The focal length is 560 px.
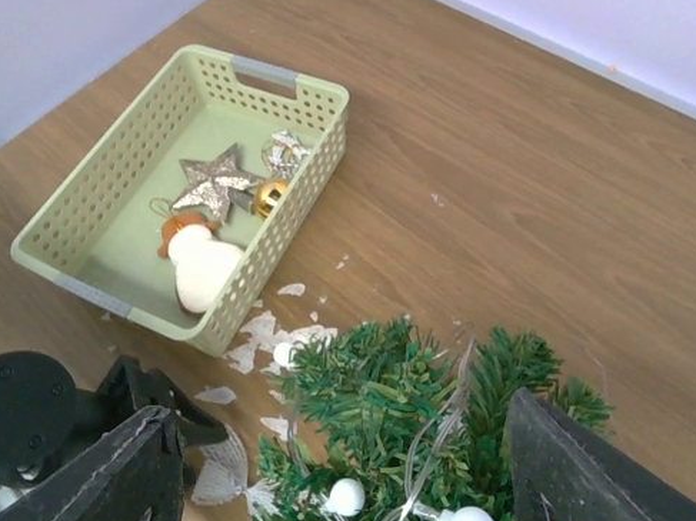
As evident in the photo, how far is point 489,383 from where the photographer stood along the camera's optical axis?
303 millimetres

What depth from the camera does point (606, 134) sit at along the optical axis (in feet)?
1.98

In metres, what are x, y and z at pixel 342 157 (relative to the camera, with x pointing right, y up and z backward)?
(-0.006, 0.114, -0.616)

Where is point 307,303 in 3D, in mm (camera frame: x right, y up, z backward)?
(-38, -40, -536)

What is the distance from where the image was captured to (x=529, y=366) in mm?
328

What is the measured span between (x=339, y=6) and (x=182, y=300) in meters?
0.46

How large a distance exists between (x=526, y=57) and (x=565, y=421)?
0.67 metres

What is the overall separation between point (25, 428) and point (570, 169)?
533 mm

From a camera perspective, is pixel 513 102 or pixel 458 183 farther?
pixel 513 102

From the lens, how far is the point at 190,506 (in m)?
0.46

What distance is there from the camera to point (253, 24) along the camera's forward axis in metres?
0.74

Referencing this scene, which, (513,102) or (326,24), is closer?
(513,102)

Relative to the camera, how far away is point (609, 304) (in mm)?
511

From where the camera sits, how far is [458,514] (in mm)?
184

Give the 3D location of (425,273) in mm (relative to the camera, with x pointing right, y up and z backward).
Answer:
(74, -12, -541)

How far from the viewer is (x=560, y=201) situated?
568mm

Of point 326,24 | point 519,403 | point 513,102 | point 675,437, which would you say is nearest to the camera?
point 519,403

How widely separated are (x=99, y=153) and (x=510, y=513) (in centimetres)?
49.8

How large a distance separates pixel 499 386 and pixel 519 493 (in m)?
0.21

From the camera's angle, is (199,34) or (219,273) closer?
(219,273)

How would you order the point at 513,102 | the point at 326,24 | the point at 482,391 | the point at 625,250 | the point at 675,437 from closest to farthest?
the point at 482,391, the point at 675,437, the point at 625,250, the point at 513,102, the point at 326,24

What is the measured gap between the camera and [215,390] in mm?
502

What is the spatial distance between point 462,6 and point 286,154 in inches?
13.17
